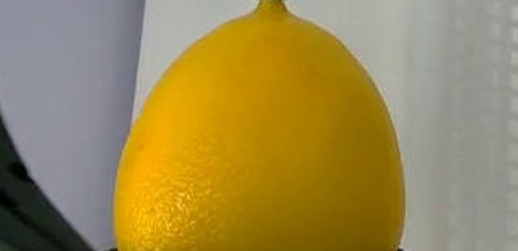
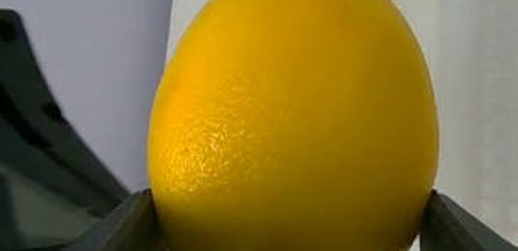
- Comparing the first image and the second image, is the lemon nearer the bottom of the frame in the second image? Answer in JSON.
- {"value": "no"}
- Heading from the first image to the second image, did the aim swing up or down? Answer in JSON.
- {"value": "down"}
